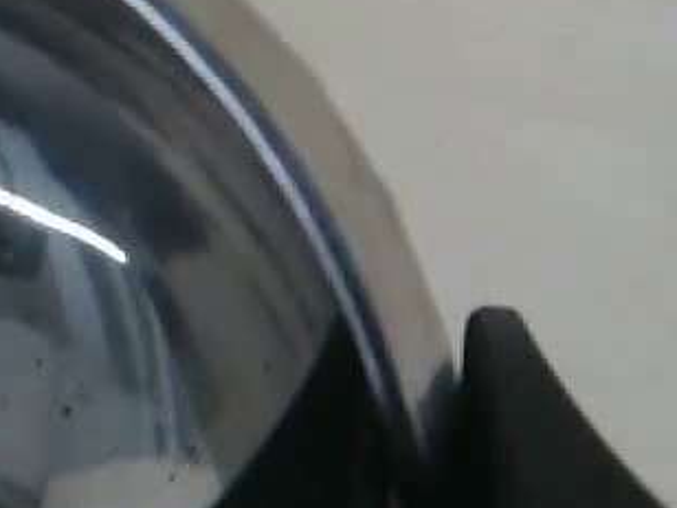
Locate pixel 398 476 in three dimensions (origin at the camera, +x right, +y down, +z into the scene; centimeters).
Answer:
(0.5, 1.8, 9.0)

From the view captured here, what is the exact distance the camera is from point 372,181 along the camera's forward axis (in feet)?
0.99

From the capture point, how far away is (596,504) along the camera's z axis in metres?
0.08

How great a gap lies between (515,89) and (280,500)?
0.716 feet

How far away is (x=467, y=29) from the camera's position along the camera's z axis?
29.0 centimetres

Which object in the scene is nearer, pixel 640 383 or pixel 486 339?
pixel 486 339

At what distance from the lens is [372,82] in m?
0.30

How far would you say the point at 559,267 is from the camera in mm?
283

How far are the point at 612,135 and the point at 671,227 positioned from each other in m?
0.03

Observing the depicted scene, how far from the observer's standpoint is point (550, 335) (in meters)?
0.28

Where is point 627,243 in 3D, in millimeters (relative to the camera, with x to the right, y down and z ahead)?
(74, -2, 276)

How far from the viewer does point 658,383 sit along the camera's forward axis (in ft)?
0.90

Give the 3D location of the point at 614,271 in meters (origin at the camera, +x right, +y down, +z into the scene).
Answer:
(0.071, 0.005, 0.278)

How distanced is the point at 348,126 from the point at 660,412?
0.11m

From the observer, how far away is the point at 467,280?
0.960 ft

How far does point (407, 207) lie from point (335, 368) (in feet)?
0.65

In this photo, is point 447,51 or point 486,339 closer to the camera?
point 486,339

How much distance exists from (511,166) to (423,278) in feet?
0.13

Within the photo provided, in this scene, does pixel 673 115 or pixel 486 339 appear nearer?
pixel 486 339

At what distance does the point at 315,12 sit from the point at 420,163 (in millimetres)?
54

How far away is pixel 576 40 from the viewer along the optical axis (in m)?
0.28
